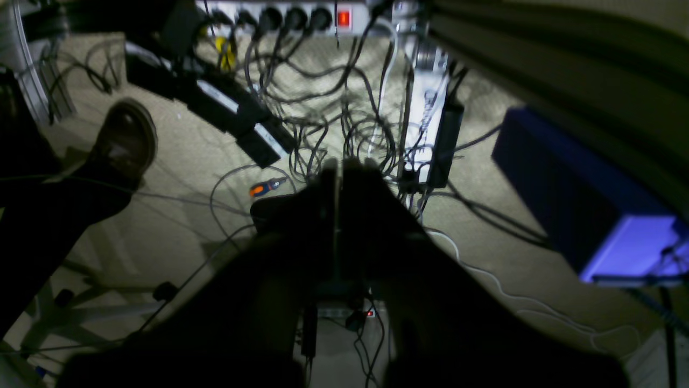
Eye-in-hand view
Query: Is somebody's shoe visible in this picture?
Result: Yes, a dark shoe can be seen on the left side.
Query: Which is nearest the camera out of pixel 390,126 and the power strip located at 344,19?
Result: the power strip located at 344,19
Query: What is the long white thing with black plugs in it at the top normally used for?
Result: It is used to power several electrical devices from a single outlet.
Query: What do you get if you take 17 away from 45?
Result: 28
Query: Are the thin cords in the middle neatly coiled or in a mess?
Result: They are in a messy tangle.
